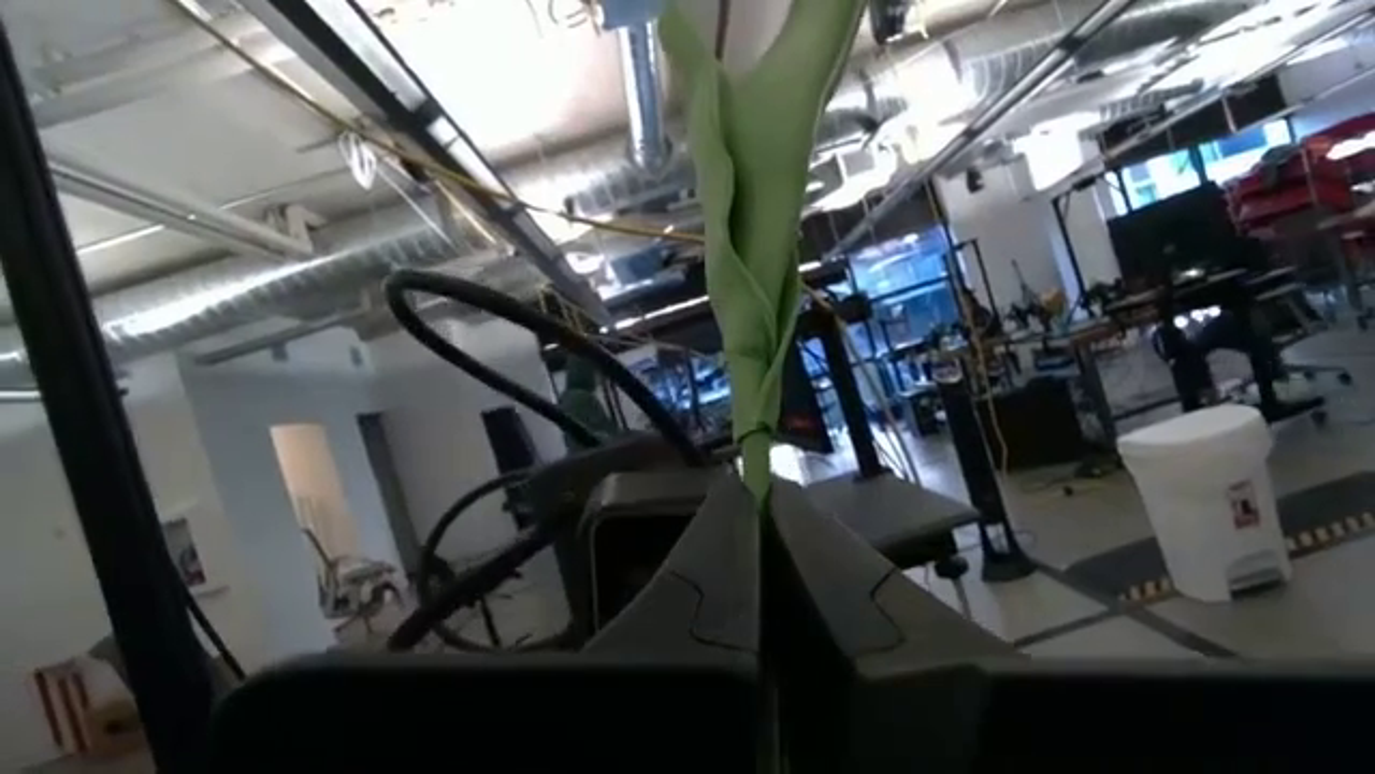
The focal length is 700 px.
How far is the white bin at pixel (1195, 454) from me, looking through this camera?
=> 2.48 m.
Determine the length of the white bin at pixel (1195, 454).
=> 0.65 m.
